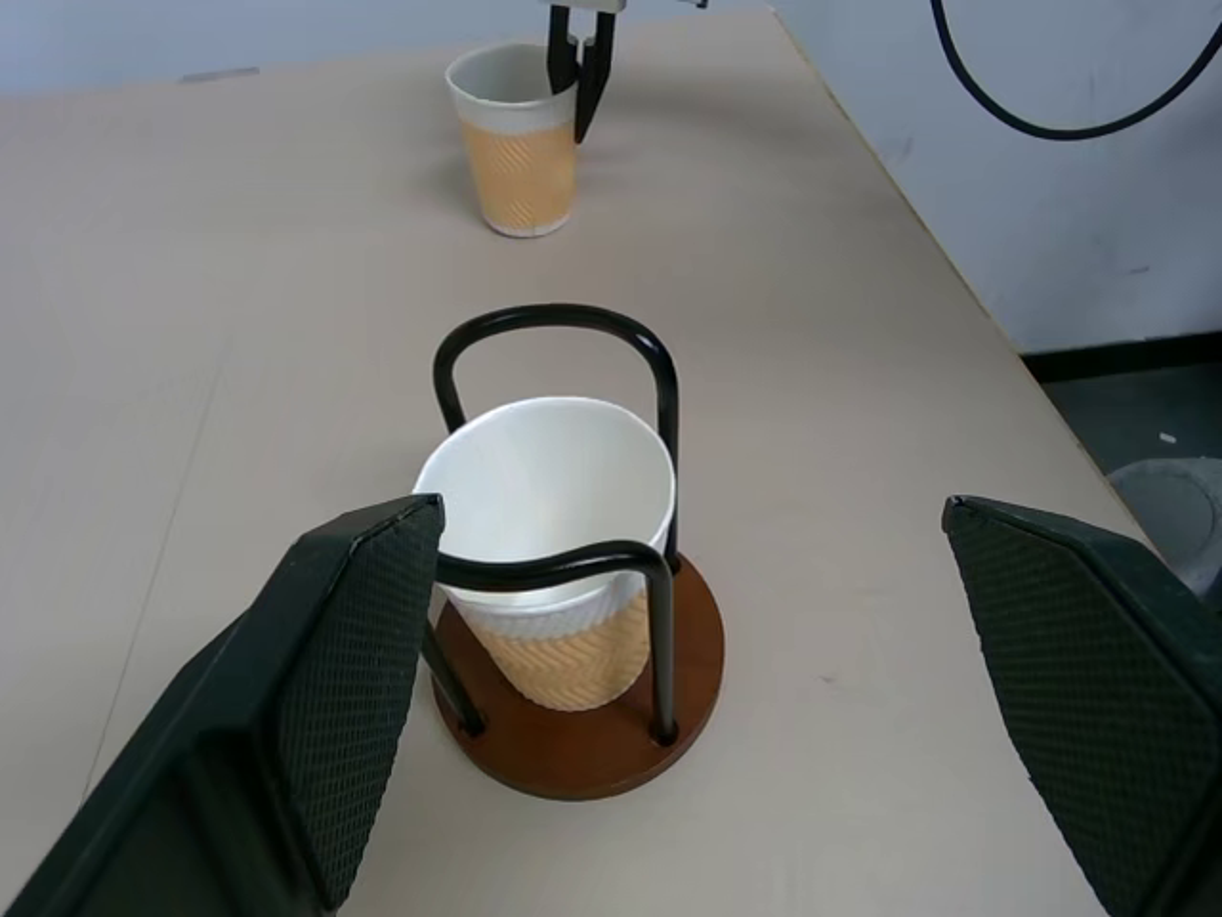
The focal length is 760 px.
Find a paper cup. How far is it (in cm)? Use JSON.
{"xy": [516, 125], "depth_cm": 37.5}
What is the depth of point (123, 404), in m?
0.364
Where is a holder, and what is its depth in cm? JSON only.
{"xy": [600, 753], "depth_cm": 23.1}
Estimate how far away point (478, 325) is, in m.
0.208
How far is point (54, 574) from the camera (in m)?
0.302
